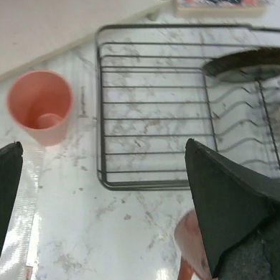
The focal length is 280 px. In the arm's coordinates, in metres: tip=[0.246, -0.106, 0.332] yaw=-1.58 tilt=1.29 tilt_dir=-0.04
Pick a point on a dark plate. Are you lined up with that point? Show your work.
Dark plate: pixel (254, 63)
Where the gripper would land if lowered vertically: (84, 206)
Error right in the picture ≈ 0.244 m
Error up in the picture ≈ 0.191 m
Picture right, in the arm's axes = (cos(yaw), sin(yaw)) = (cos(-1.58), sin(-1.58)) = (-0.009, -1.000)
Picture up, in the arm's axes = (-sin(yaw), cos(yaw)) = (1.000, -0.009)
Move = error right × picture right + error up × picture up = 0.244 × (-0.009, -1.000) + 0.191 × (1.000, -0.009) = (0.189, -0.246) m
Target = tip + move = (0.246, -0.106) + (0.189, -0.246) = (0.435, -0.352) m
Distance to move = √(0.189² + (-0.246)²) = 0.310 m
Lined up (within 0.02 m)? 0.310 ≥ 0.02, so no
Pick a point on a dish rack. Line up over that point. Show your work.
Dish rack: pixel (100, 106)
Where the gripper would land if lowered vertically: (84, 206)
Error right in the picture ≈ 0.024 m
Error up in the picture ≈ 0.168 m
Picture right, in the arm's axes = (cos(yaw), sin(yaw)) = (cos(-1.58), sin(-1.58)) = (-0.009, -1.000)
Picture up, in the arm's axes = (-sin(yaw), cos(yaw)) = (1.000, -0.009)
Move = error right × picture right + error up × picture up = 0.024 × (-0.009, -1.000) + 0.168 × (1.000, -0.009) = (0.168, -0.026) m
Target = tip + move = (0.246, -0.106) + (0.168, -0.026) = (0.414, -0.132) m
Distance to move = √(0.168² + (-0.026)²) = 0.170 m
Already lined up (within 0.02 m)? 0.170 ≥ 0.02, so no
